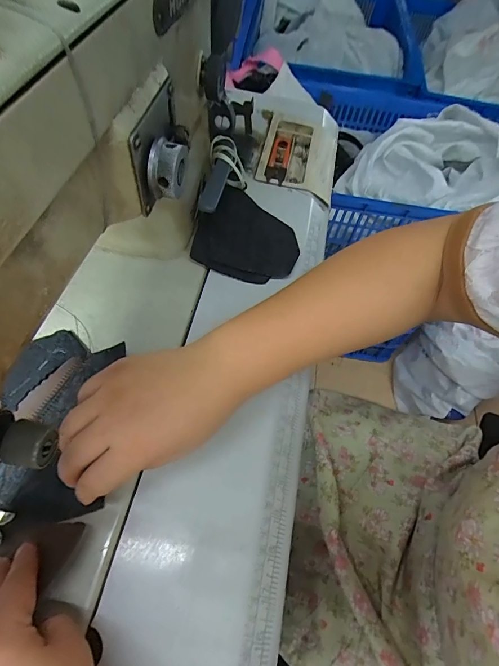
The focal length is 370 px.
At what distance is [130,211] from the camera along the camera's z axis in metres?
0.254

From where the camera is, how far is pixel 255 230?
1.346 ft

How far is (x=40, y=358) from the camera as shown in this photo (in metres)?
0.312

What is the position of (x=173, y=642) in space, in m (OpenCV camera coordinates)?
(-0.048, 0.197, 0.235)

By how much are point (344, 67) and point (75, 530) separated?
4.324ft

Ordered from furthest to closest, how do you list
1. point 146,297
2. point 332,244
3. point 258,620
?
point 332,244
point 146,297
point 258,620

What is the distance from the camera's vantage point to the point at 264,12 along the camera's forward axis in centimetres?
137.1

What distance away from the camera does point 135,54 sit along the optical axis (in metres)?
0.219

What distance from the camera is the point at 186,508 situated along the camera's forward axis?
271 millimetres

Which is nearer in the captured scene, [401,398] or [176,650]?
[176,650]

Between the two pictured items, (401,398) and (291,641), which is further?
(401,398)

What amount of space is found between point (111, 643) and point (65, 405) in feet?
0.541

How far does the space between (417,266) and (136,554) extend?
294mm

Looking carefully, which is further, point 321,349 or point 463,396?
point 463,396

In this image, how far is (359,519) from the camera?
1.358 ft

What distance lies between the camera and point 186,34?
0.278 metres

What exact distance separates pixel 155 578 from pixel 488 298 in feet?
0.962

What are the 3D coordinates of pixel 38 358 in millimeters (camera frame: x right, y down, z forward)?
(-179, 21, 313)

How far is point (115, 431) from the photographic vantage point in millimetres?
229

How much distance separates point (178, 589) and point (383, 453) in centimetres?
28.1

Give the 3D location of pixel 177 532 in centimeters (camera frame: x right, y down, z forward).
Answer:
(-5.2, 14.3, 26.4)

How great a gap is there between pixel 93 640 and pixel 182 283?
281mm

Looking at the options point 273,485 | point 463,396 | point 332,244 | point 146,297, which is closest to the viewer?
point 273,485
